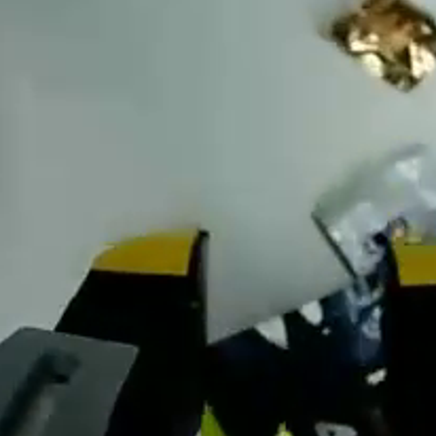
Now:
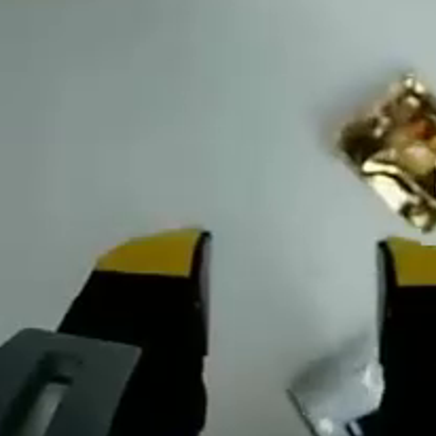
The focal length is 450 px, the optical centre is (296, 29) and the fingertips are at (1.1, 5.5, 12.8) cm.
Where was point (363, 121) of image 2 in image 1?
[347, 15]
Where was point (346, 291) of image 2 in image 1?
[348, 137]
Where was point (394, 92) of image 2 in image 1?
out of view
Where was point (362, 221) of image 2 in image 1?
[353, 87]
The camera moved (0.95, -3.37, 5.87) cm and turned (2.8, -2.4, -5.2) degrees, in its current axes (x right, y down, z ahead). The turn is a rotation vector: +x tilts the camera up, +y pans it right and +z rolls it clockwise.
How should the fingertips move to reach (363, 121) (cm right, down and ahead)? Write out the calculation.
Same point in image 1: (347, 15)
Lens distortion: small
With the camera's turn undone = (347, 15) rotated by (-2.8, 2.4, 5.2) degrees = (366, 43)
Parallax in y = 43 − 121 = -78 px
Pixels from centre = 43 − 29 = 14 px
Depth = (focal length × move down − pixels from centre × move ahead) ÷ parallax = (450 × (-3.37) − 14 × 5.87) ÷ (-78) = (-1516.5 − 82.18) ÷ (-78) = -1598.68 ÷ (-78) = 20.5 cm
Right of the camera = (x − centre x) × depth ÷ focal length = (363 − 296) × 20.5 ÷ 450 = 3.1 cm
Down from the camera = (y − centre y) × depth ÷ focal length = (121 − 29) × 20.5 ÷ 450 = 4.2 cm
Offset = (right, down, depth) − fingertips = (3.1, 4.2, 20.5) − (1.1, 5.5, 12.8) = (2.0, -1.3, 7.7) cm
Would closing now pinch that exact spot? no
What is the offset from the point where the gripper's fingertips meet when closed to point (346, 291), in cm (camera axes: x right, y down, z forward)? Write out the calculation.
Same point in image 1: (348, 137)
Lens distortion: too large to triangulate
Depth ≈ 14.7 cm
Right of the camera ≈ 1.8 cm
Down from the camera ≈ 9.7 cm
Offset = (right, down, depth) − fingertips = (1.8, 9.7, 14.7) − (1.1, 5.5, 12.8) = (0.7, 4.2, 1.9) cm
Would closing now pinch that exact spot? no
